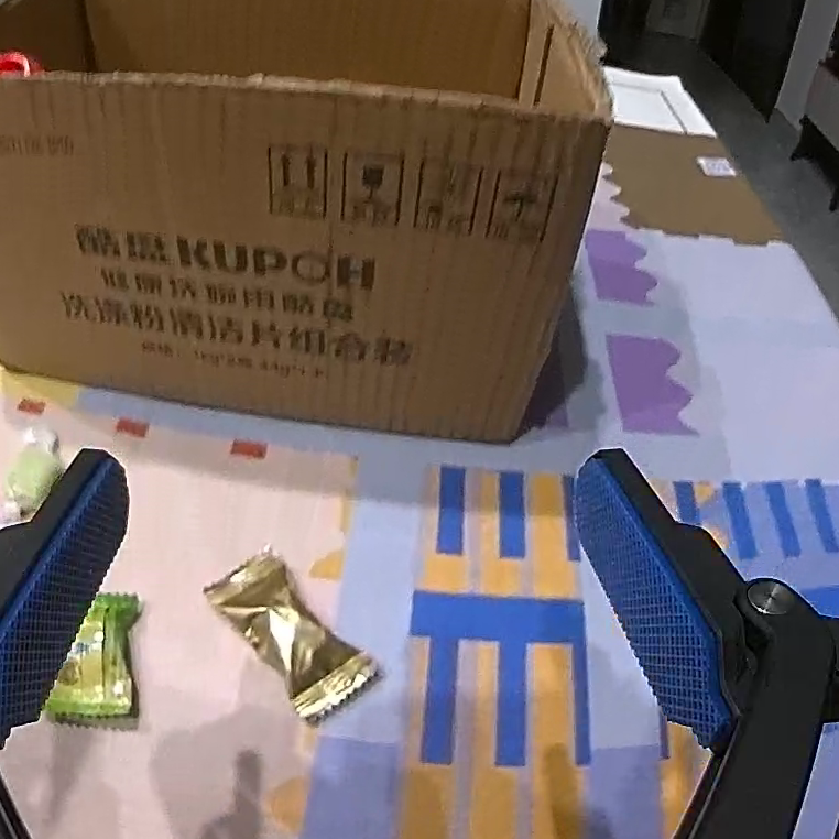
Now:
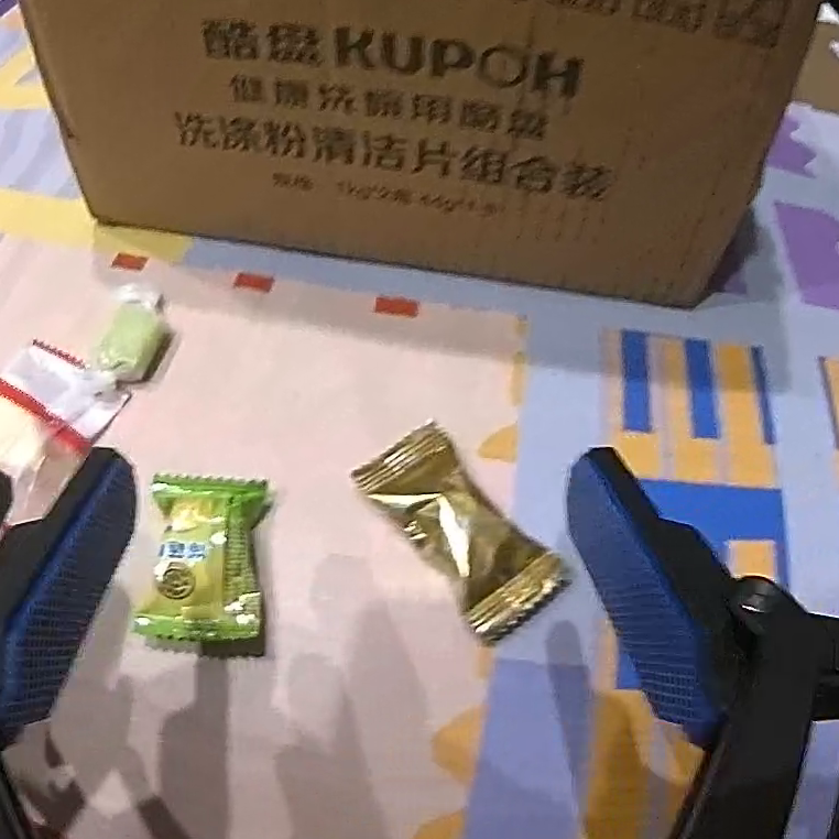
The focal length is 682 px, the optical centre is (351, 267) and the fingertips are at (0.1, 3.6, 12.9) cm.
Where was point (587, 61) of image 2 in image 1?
[378, 262]
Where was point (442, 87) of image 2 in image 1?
[264, 283]
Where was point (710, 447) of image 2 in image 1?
[516, 565]
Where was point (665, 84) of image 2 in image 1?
[448, 276]
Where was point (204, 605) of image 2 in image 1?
[89, 689]
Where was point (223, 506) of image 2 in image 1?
[102, 613]
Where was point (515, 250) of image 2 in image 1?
[344, 403]
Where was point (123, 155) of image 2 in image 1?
[22, 321]
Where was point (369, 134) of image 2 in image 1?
[212, 316]
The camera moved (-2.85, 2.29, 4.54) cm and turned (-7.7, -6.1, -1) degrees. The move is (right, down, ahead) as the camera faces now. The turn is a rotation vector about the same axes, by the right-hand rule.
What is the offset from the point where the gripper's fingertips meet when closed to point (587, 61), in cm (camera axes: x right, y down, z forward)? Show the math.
Same point in image 1: (378, 262)
Lens distortion: too large to triangulate
Depth by eye ≈ 15.8 cm
Right of the camera ≈ 5.9 cm
Down from the camera ≈ -5.2 cm
From the fingertips = (right, down, depth) - fingertips = (5.9, -5.2, 15.8) - (0.1, 3.6, 12.9) = (5.8, -8.8, 2.9) cm
If I closed now, would that point be between the fingertips? no
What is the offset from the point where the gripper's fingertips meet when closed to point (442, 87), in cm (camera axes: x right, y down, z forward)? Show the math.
Same point in image 1: (264, 283)
Lens distortion: small
With the camera's turn undone = (264, 283) rotated by (7.7, 6.1, 1) degrees = (337, 190)
Parallax in x = 337 - 442 = -105 px
Pixels from centre = 337 - 351 = -14 px
Depth = (focal length * move right - pixels from centre * move ahead) / parallax = (682 * (-2.85) - (-14) * 4.54) / (-105) = (-1943.7 - (-63.56)) / (-105) = -1880.14 / (-105) = 17.9 cm
Right of the camera ≈ 2.5 cm
Down from the camera ≈ -4.9 cm
From the fingertips = (right, down, depth) - fingertips = (2.5, -4.9, 17.9) - (0.1, 3.6, 12.9) = (2.4, -8.5, 5.0) cm
If I closed now, would that point be between the fingertips? no
